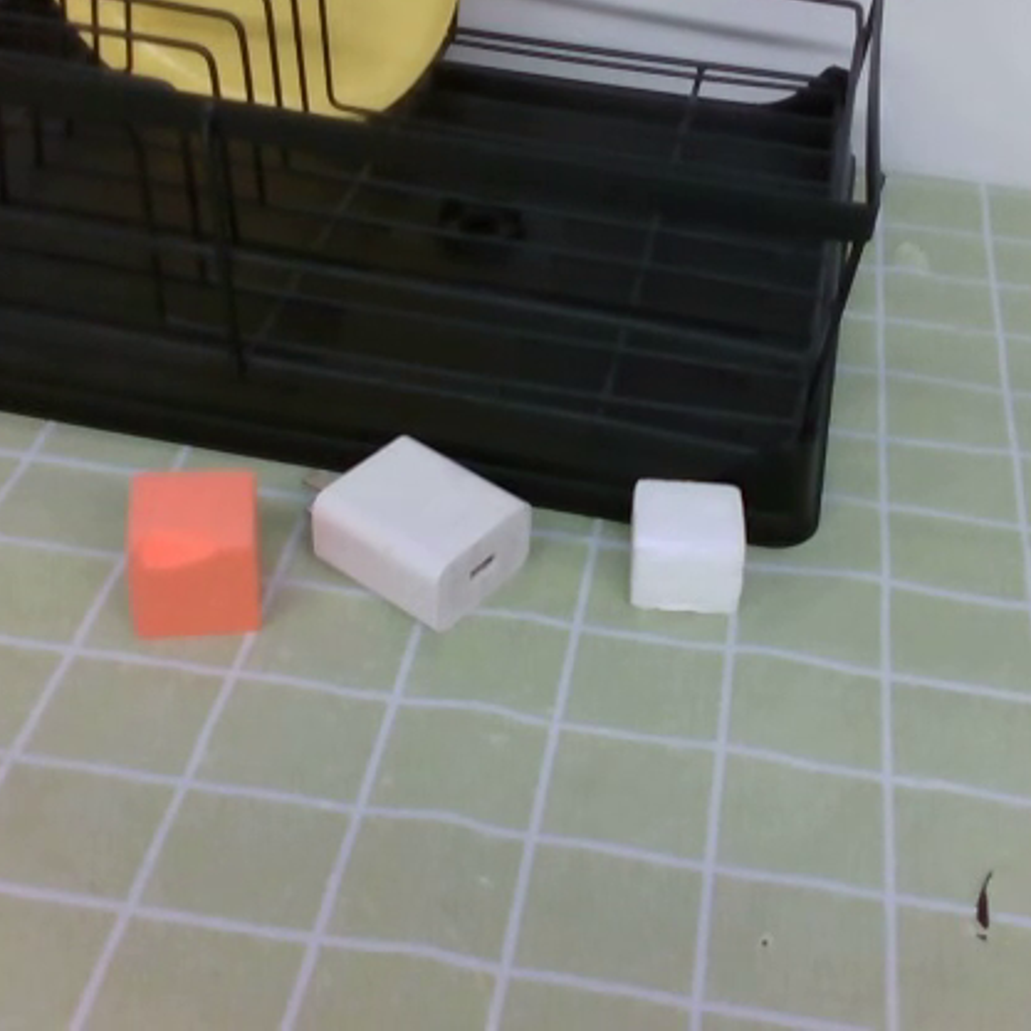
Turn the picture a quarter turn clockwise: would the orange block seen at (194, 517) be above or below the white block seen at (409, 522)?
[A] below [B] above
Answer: B
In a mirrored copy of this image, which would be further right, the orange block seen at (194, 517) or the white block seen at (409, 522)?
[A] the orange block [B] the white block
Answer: A
